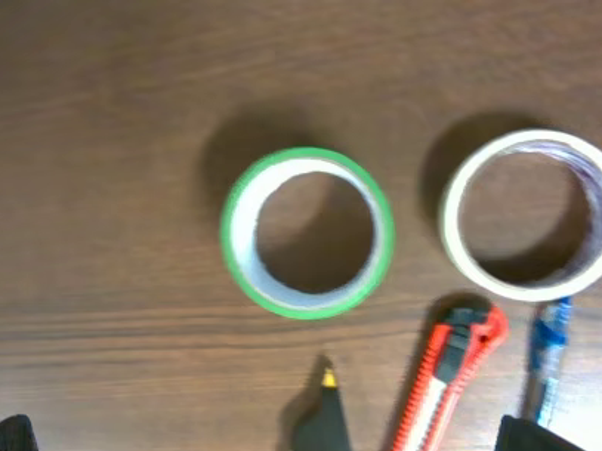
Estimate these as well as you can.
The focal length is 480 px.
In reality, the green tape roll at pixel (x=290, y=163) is 9.0 cm wide.
